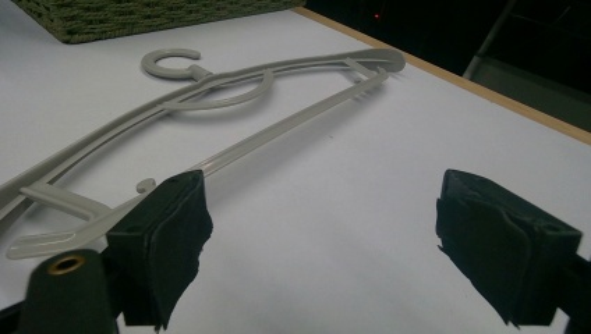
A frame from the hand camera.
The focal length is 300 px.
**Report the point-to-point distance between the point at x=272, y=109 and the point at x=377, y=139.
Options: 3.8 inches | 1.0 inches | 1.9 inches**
3.8 inches

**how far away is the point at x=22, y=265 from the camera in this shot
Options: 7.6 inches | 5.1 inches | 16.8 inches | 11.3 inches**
5.1 inches

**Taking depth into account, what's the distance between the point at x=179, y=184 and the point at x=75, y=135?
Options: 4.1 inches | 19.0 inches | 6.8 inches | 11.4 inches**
6.8 inches

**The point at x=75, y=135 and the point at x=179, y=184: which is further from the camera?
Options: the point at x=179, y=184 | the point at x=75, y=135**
the point at x=75, y=135

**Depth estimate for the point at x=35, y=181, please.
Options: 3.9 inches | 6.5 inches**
6.5 inches

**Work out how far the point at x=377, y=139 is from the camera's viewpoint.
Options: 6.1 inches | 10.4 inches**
10.4 inches

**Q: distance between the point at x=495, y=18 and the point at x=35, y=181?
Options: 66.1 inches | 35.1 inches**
66.1 inches

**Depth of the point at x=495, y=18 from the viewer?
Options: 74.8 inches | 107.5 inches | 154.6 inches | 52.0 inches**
52.0 inches

